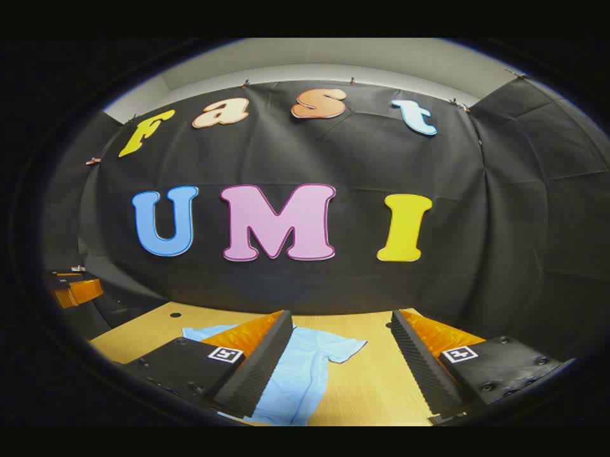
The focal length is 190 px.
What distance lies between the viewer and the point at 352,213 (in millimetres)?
584

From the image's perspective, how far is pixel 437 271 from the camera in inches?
23.86

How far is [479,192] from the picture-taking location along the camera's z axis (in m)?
0.494

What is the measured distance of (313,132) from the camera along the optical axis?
530mm

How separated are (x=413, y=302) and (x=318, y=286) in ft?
1.425

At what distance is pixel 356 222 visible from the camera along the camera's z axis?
1.939 feet

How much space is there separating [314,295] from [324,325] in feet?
0.457

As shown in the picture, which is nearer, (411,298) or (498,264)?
(498,264)

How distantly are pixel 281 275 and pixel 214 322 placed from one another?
1.238ft

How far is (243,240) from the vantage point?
0.609 m

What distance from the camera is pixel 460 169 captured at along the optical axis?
50.9 centimetres

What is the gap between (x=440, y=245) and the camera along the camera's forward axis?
592mm

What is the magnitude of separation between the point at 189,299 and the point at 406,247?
93.0 centimetres

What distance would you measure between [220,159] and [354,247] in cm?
56.3

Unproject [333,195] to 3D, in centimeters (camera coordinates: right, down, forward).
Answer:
(8.5, -11.3, 57.3)

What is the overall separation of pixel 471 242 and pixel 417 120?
1.895ft

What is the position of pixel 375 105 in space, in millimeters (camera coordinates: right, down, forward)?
(210, -498, 490)

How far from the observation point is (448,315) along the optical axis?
1.928 ft

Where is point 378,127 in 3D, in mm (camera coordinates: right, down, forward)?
(218, -389, 512)
